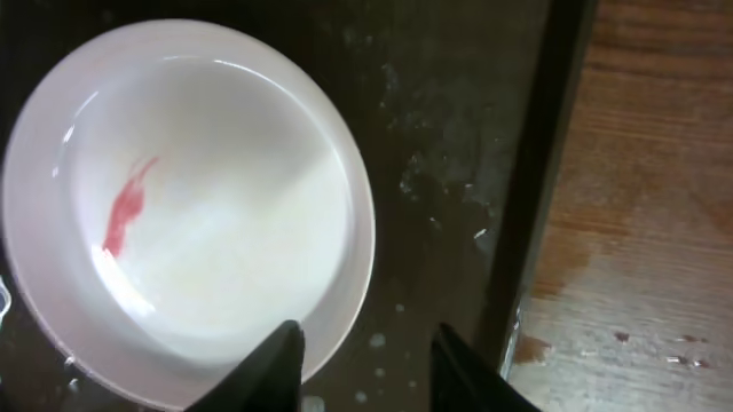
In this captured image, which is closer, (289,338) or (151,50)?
(289,338)

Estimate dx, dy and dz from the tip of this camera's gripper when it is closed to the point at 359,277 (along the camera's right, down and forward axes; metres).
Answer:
(-0.002, 0.000, 0.085)

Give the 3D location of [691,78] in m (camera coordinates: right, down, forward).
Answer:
(0.146, -0.056, 0.163)

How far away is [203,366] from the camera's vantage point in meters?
0.200

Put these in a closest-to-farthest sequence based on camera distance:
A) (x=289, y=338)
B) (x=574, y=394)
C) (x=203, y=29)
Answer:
(x=289, y=338)
(x=203, y=29)
(x=574, y=394)

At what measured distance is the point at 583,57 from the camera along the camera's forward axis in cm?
16.7

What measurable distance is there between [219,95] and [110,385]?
157 mm

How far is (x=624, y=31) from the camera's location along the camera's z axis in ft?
0.539

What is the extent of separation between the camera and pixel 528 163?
0.573 ft

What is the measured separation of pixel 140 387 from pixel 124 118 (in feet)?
0.451

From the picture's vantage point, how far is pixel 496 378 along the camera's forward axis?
0.066m

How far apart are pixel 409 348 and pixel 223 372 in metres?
0.100

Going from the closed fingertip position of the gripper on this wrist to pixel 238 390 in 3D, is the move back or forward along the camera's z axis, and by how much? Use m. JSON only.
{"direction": "back", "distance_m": 0.035}

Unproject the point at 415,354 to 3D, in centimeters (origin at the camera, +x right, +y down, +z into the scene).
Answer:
(2.7, 7.7, 19.1)

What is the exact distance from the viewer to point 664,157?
167 millimetres

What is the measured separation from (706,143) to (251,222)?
215 millimetres

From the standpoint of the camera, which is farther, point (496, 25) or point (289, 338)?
point (496, 25)

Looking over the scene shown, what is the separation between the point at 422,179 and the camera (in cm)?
18.1

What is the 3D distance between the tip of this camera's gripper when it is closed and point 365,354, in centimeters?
10.9

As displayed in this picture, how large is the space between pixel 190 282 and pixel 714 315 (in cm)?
25.7

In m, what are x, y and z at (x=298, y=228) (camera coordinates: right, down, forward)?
(-0.032, 0.012, 0.186)

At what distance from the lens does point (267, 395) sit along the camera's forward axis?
2.64 inches

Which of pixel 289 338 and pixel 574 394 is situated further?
pixel 574 394

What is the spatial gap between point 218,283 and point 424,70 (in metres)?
0.150

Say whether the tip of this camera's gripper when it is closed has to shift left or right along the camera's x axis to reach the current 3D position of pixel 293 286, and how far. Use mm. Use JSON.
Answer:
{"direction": "left", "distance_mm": 35}

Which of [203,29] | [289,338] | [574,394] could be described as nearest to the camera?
[289,338]

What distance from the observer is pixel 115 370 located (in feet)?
0.625
